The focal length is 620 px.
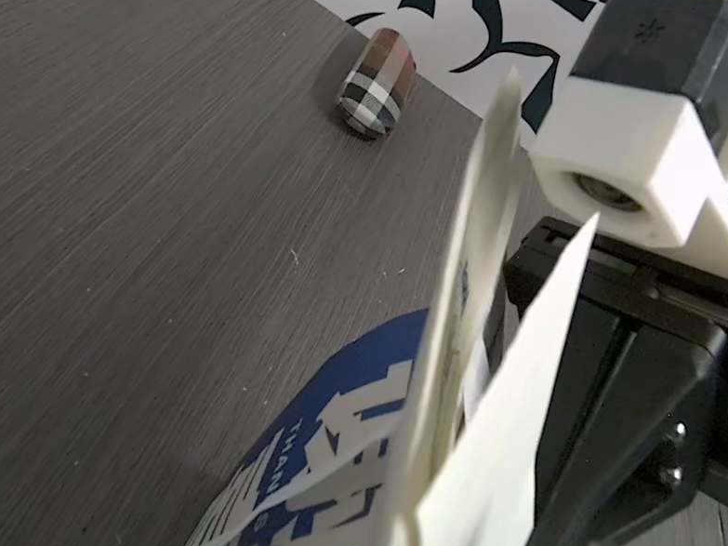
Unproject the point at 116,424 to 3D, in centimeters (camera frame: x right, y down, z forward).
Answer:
(-12.3, 7.1, 33.6)

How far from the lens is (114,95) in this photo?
471 millimetres

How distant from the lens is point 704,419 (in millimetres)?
169

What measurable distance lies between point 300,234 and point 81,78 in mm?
190

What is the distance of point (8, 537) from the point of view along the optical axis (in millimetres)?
290

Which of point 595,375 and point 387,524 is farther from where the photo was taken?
point 595,375

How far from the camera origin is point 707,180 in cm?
12.6

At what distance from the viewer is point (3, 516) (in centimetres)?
29.4

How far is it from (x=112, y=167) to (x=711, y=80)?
394 millimetres

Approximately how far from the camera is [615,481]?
0.508ft

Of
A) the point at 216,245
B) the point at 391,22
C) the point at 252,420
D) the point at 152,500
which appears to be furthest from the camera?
the point at 391,22

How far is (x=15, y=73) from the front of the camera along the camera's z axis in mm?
443

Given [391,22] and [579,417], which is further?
[391,22]

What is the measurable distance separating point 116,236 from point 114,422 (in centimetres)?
11.6

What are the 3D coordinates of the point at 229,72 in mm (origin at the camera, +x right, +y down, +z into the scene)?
(-114, -166, 547)

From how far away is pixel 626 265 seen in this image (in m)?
0.179

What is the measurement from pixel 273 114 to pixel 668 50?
44.8cm

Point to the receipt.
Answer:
(488,448)
